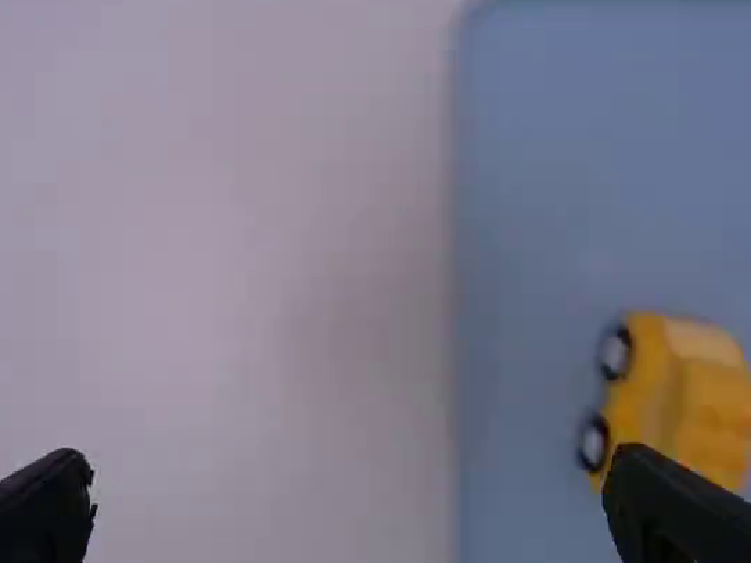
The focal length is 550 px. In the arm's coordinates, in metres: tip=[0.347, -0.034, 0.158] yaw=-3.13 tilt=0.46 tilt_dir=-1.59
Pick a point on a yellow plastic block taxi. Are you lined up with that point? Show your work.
Yellow plastic block taxi: at (685, 398)
Spot straight below the gripper: (347, 344)
Error right in the image ≈ 0.157 m
Error up in the image ≈ -0.022 m
Image right, in the arm's axes = (cos(yaw), sin(yaw)) = (cos(-3.13), sin(-3.13)) = (-1.000, -0.012)
Image up, in the arm's axes = (-sin(yaw), cos(yaw)) = (0.012, -1.000)
Move = error right · image right + error up · image up = 0.157 · (-1.000, -0.012) + (-0.022) · (0.012, -1.000) = (-0.157, 0.020) m
New position = tip + move = (0.347, -0.034) + (-0.157, 0.020) = (0.190, -0.014) m
Length of the move = √((-0.157)² + 0.020²) = 0.158 m
Lined up (within 0.02 m)? 0.158 ≥ 0.02, so no
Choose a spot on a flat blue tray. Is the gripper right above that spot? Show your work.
Flat blue tray: at (595, 147)
Spot straight below the gripper: (347, 344)
Error right in the image ≈ 0.139 m
Error up in the image ≈ 0.107 m
Image right, in the arm's axes = (cos(yaw), sin(yaw)) = (cos(-3.13), sin(-3.13)) = (-1.000, -0.012)
Image up, in the arm's axes = (-sin(yaw), cos(yaw)) = (0.012, -1.000)
Move = error right · image right + error up · image up = 0.139 · (-1.000, -0.012) + 0.107 · (0.012, -1.000) = (-0.138, -0.109) m
New position = tip + move = (0.347, -0.034) + (-0.138, -0.109) = (0.209, -0.143) m
Length of the move = √((-0.138)² + (-0.109)²) = 0.176 m
Lined up (within 0.02 m)? 0.176 ≥ 0.02, so no
